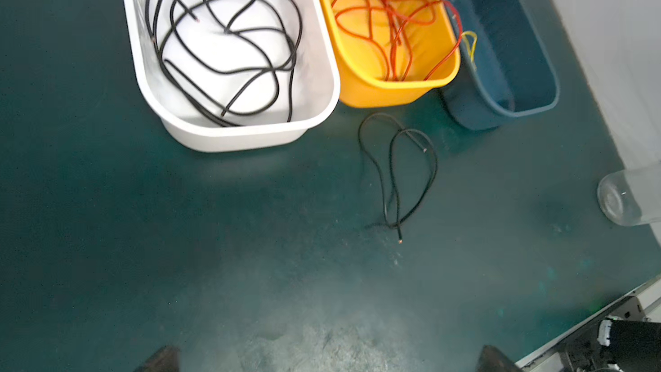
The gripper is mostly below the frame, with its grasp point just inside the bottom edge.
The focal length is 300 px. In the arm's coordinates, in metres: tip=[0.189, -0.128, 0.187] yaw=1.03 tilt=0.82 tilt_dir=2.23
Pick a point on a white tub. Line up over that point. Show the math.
White tub: pixel (191, 128)
Where the gripper would land: (245, 320)
Gap right in the picture ≈ -0.055 m
Gap up in the picture ≈ 0.128 m
Picture right, in the arm's axes = (cos(yaw), sin(yaw)) = (cos(1.03), sin(1.03)) = (0.515, 0.857)
Picture up, in the arm's axes = (-sin(yaw), cos(yaw)) = (-0.857, 0.515)
Move = gap right · picture right + gap up · picture up = -0.055 · (0.515, 0.857) + 0.128 · (-0.857, 0.515) = (-0.138, 0.019) m
New position = tip + move = (0.189, -0.128) + (-0.138, 0.019) = (0.051, -0.109) m
Distance to move = √((-0.138)² + 0.019²) = 0.139 m
Lined up before the move (within 0.02 m)? 0.139 ≥ 0.02, so no
